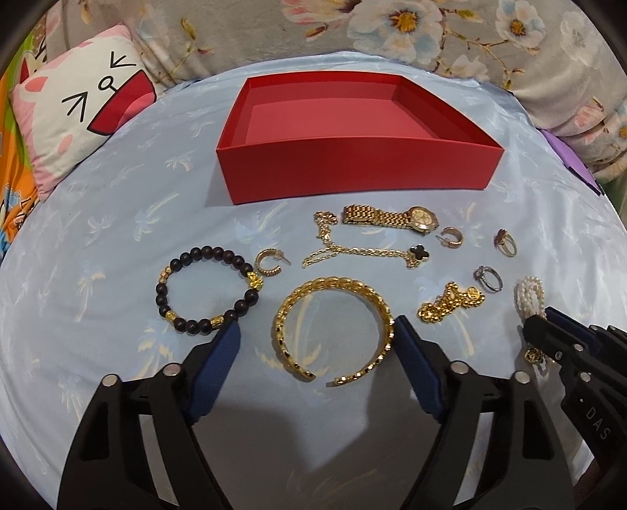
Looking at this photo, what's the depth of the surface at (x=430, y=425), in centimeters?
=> 8.7 centimeters, roughly.
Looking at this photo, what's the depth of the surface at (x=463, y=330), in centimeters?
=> 11.5 centimeters, roughly.
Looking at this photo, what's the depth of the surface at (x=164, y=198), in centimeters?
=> 18.5 centimeters, roughly.
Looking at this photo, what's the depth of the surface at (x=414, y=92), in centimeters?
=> 27.1 centimeters, roughly.
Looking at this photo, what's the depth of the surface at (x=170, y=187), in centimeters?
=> 19.5 centimeters, roughly.
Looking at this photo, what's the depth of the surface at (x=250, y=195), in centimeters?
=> 17.0 centimeters, roughly.
